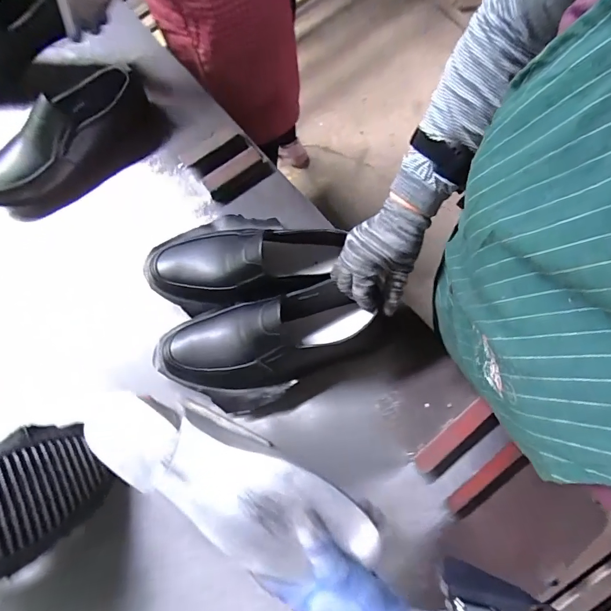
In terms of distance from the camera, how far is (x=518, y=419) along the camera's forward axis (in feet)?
0.848

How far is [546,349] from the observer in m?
0.229

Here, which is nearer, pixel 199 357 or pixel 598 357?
pixel 598 357

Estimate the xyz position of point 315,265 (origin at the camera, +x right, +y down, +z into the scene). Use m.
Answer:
(0.014, -0.058, 0.584)

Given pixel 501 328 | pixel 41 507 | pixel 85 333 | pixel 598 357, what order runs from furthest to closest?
pixel 85 333, pixel 41 507, pixel 501 328, pixel 598 357

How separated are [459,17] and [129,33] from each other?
5.030ft

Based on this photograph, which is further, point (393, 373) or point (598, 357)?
point (393, 373)

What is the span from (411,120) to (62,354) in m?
1.430

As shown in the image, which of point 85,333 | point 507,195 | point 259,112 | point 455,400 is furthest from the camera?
point 259,112

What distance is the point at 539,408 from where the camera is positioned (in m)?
0.237

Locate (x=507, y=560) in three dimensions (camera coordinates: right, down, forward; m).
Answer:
(0.273, 0.345, 0.544)

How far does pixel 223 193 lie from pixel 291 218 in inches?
4.46

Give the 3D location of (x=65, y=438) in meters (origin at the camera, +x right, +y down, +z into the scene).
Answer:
(-0.290, 0.162, 0.488)

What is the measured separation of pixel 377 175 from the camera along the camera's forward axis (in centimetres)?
152.3

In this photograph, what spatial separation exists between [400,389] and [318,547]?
0.272 meters

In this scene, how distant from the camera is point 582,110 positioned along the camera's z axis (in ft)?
0.618

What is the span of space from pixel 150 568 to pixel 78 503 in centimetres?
13.4

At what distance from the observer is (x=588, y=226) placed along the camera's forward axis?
190mm

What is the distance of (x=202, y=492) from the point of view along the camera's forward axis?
36.0 cm

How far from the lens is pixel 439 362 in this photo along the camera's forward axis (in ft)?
1.845

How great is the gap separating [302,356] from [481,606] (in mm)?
299

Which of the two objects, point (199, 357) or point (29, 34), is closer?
point (199, 357)

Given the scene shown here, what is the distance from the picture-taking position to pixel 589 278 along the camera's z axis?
19.3 centimetres
